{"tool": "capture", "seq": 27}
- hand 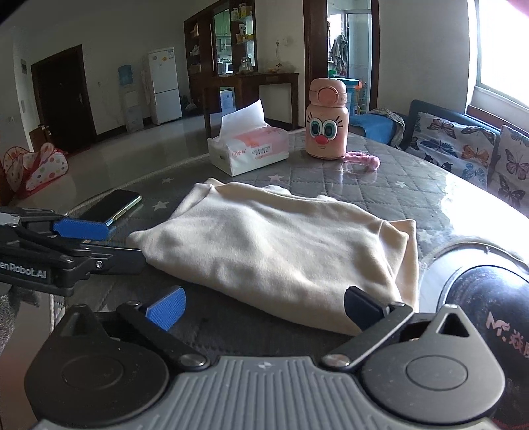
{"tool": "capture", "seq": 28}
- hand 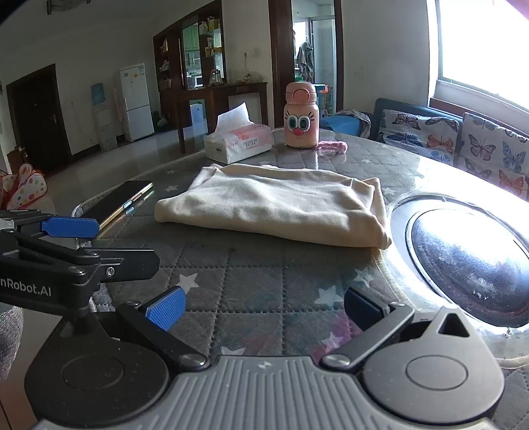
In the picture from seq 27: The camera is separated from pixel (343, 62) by 315.5 cm.
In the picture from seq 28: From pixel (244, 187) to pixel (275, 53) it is 259.8 cm.
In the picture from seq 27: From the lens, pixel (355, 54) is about 311.4 cm away.
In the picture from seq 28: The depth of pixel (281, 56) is 219.3 cm.
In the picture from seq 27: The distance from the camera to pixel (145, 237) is 23.1 cm.
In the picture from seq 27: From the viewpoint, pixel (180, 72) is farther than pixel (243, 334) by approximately 366.4 cm.
